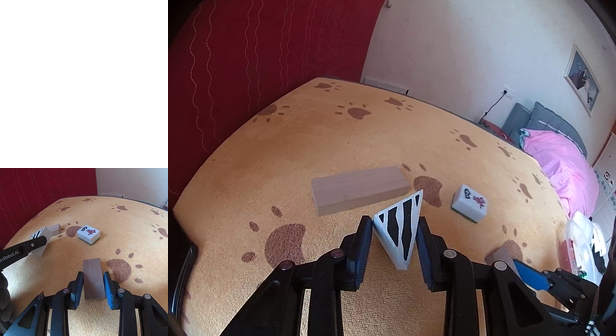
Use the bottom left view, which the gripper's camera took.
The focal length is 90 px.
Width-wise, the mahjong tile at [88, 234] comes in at 4.3 centimeters.
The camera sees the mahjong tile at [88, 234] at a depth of 16.2 centimeters.
